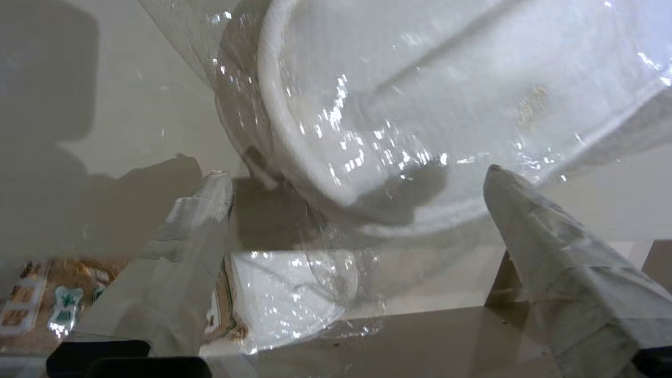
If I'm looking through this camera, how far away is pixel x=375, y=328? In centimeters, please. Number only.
47.5
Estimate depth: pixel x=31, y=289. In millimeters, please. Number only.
277
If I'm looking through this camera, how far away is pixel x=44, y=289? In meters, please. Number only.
0.281
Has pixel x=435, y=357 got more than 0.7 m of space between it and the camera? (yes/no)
No.
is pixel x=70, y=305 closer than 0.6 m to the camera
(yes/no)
Yes.
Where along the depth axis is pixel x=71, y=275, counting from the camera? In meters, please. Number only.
0.291
